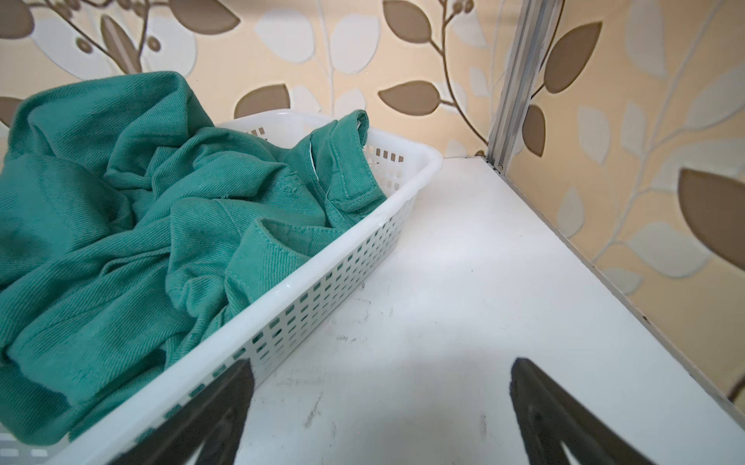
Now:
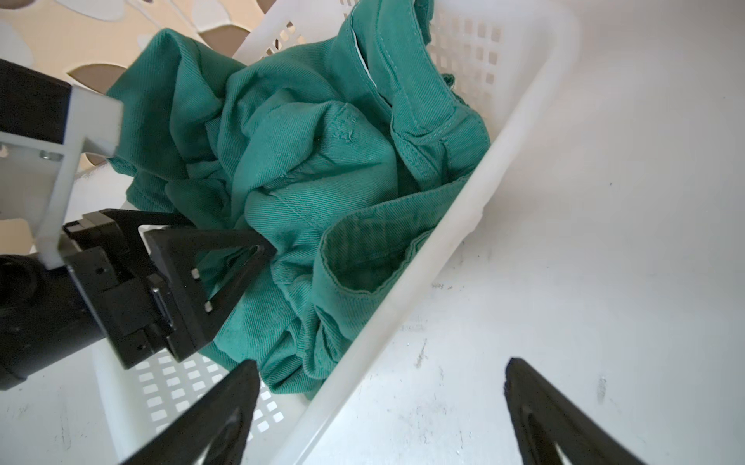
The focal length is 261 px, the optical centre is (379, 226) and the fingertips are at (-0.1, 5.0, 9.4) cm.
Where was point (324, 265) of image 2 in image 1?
[260, 225]
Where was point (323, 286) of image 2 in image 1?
[252, 240]
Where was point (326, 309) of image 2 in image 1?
[242, 275]
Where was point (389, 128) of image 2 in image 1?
[323, 199]
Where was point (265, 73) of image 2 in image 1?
[235, 137]
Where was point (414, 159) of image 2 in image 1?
[340, 221]
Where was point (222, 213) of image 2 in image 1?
[113, 223]
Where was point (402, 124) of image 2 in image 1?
[336, 194]
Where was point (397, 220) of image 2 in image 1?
[321, 242]
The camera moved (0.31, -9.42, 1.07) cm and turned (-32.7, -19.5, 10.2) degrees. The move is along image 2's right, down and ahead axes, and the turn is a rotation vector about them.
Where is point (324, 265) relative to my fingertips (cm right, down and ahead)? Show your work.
Same point in image 1: (260, 225)
Lens distortion: small
With the camera's turn undone = (260, 225) rotated by (32.7, 19.5, -10.2) degrees = (335, 82)
Disparity in y = 82 - 265 = -183 px
Pixels from centre = 82 - 226 = -144 px
Depth = (focal length * move down - pixels from centre * move ahead) / disparity = (261 * (-9.42) - (-144) * 1.07) / (-183) = (-2458.62 - (-154.08)) / (-183) = -2304.54 / (-183) = 12.6 cm
Right of the camera = (x - centre x) * depth / focal length = (324 - 379) * 12.6 / 261 = -2.7 cm
Down from the camera = (y - centre y) * depth / focal length = (265 - 226) * 12.6 / 261 = 1.9 cm
From the fingertips = (right, down, depth) - fingertips = (-2.7, 1.9, 12.6) - (-0.1, 5.0, 9.4) = (-2.6, -3.1, 3.2) cm
Is that point where the fingertips would close? no
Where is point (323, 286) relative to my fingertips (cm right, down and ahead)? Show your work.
Same point in image 1: (252, 240)
Lens distortion: small
With the camera's turn undone = (252, 240) rotated by (32.7, 19.5, -10.2) degrees = (333, 100)
Disparity in y = 100 - 286 = -186 px
Pixels from centre = 100 - 226 = -126 px
Depth = (focal length * move down - pixels from centre * move ahead) / disparity = (261 * (-9.42) - (-126) * 1.07) / (-186) = (-2458.62 - (-134.82)) / (-186) = -2323.8 / (-186) = 12.5 cm
Right of the camera ≈ -2.7 cm
Down from the camera ≈ 2.7 cm
From the fingertips = (right, down, depth) - fingertips = (-2.7, 2.7, 12.5) - (-0.1, 5.0, 9.4) = (-2.6, -2.3, 3.1) cm
Is that point where the fingertips would close? no
